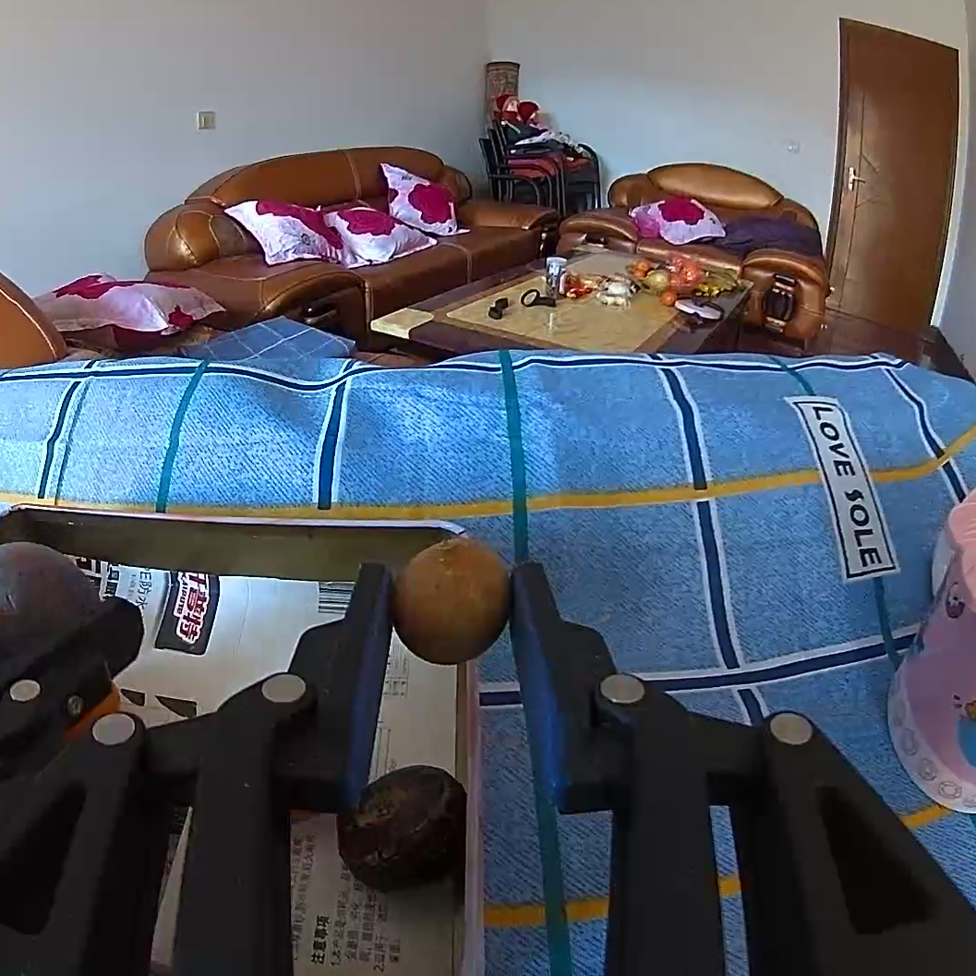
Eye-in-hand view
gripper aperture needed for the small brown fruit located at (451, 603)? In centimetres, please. Approx. 3 cm
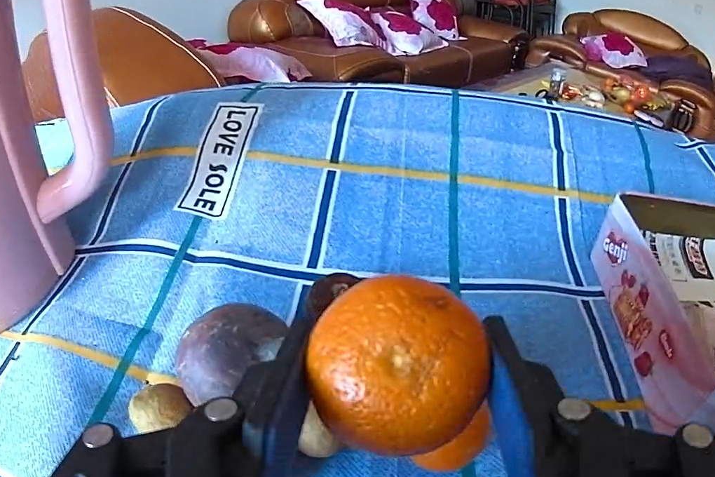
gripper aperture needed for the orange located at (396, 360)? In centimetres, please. Approx. 4 cm
